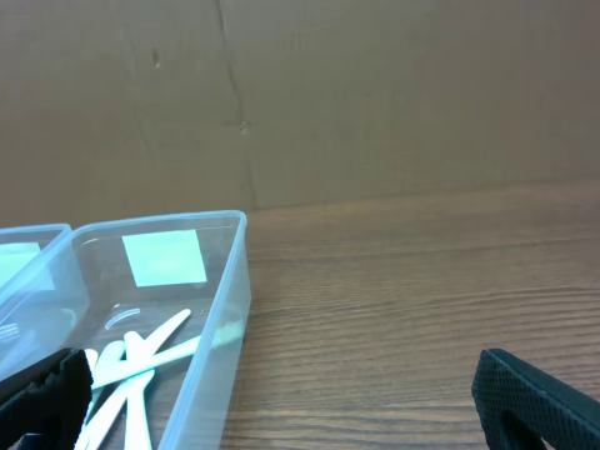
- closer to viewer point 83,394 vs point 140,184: point 83,394
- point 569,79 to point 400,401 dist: 48.9cm
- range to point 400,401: 30.1cm
